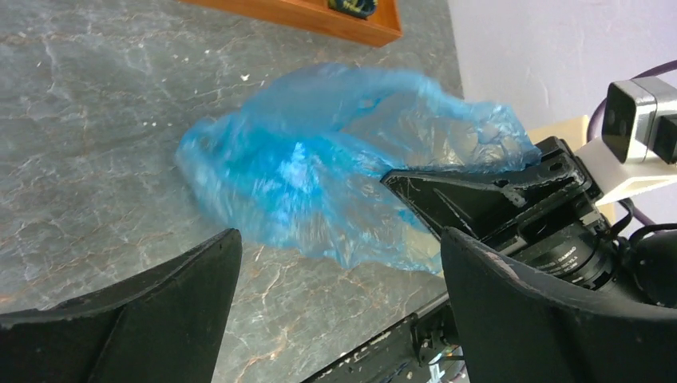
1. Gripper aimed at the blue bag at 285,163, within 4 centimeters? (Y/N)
N.
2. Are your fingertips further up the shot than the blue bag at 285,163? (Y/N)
N.
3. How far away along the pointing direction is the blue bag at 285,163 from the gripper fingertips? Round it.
4 inches.
